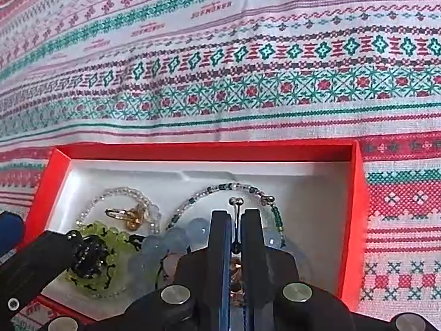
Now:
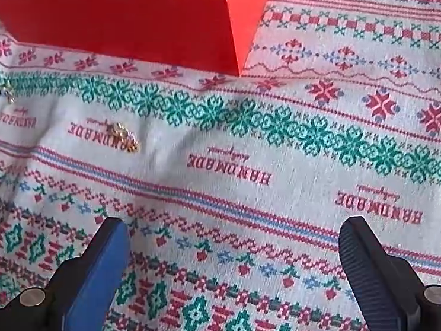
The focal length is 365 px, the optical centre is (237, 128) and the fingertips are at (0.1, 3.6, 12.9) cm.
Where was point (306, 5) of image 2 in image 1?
[415, 251]
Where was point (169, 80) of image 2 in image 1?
out of view
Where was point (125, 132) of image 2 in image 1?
out of view
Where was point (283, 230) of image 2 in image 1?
out of view
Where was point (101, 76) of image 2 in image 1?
out of view
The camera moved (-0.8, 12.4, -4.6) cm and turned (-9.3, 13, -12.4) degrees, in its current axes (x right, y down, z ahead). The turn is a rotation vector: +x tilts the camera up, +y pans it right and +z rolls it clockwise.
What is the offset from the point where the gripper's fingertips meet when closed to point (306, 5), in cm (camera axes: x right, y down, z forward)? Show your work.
Match in image 1: (415, 251)
Lens distortion: too large to triangulate
Depth ≈ 22.2 cm
Right of the camera ≈ 4.4 cm
Down from the camera ≈ -7.9 cm
Offset = (right, down, depth) − fingertips = (4.4, -7.9, 22.2) − (0.1, 3.6, 12.9) = (4.3, -11.5, 9.3) cm
Would closing now pinch that exact spot? no
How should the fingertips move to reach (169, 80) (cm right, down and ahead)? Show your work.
Match in image 1: out of view, so can't triangulate
Depth ≈ 19.4 cm
Right of the camera = (x − centre x) × depth ÷ focal length = (169 − 237) × 19.4 ÷ 365 = -3.6 cm
Down from the camera = (y − centre y) × depth ÷ focal length = (80 − 128) × 19.4 ÷ 365 = -2.6 cm
Offset = (right, down, depth) − fingertips = (-3.6, -2.6, 19.4) − (0.1, 3.6, 12.9) = (-3.7, -6.2, 6.5) cm
Would closing now pinch that exact spot? no
